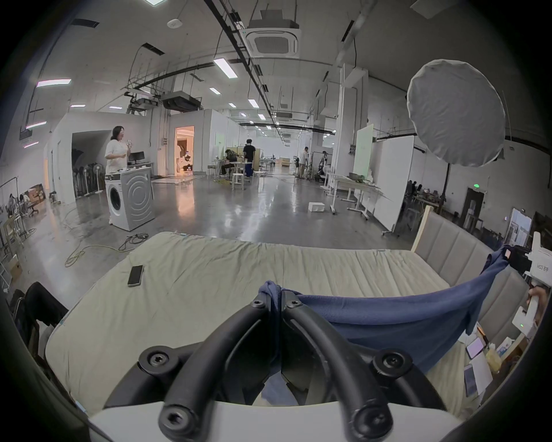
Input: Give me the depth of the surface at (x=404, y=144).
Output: 2.04 m
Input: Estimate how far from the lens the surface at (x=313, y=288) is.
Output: 0.68 m
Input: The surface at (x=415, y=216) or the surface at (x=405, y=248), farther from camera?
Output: the surface at (x=415, y=216)
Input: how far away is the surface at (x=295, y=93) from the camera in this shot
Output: 5.86 m
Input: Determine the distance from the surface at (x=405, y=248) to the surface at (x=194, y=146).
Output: 7.70 m
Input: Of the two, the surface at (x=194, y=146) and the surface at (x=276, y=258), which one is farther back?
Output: the surface at (x=194, y=146)
